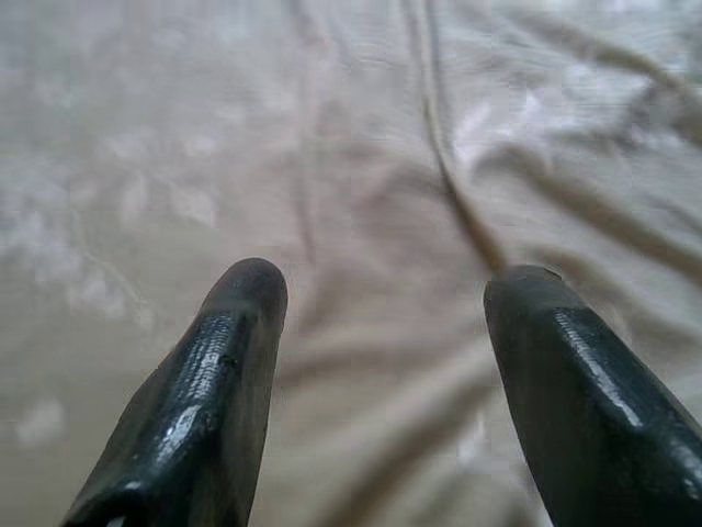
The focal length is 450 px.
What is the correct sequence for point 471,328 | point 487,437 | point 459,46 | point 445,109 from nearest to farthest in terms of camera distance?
1. point 487,437
2. point 471,328
3. point 445,109
4. point 459,46

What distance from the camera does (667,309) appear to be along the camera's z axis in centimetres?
24.3

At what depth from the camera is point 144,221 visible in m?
0.29

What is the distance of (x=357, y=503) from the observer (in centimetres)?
20.1

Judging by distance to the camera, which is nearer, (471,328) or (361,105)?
(471,328)

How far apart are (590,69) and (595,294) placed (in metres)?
0.21

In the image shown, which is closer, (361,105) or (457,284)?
(457,284)

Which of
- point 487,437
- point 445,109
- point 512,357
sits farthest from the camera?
point 445,109

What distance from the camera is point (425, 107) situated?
1.102ft

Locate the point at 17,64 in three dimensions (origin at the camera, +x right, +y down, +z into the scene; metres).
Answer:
(-0.292, -0.174, 0.382)

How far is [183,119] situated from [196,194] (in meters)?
0.08

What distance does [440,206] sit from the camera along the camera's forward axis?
28.3 centimetres

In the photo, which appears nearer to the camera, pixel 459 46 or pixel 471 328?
pixel 471 328

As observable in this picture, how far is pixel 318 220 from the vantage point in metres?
0.28

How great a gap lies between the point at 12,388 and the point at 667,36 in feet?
1.79

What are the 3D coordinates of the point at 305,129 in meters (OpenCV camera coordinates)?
(-0.035, -0.100, 0.327)

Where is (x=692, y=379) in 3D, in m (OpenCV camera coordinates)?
(0.175, 0.059, 0.223)

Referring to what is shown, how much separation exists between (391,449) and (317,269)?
0.11m

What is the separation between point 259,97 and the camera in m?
0.35

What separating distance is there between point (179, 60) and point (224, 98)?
0.235ft

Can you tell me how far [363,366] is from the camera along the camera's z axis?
0.23 metres

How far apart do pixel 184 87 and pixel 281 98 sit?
0.08m

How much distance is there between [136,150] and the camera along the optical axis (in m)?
0.32
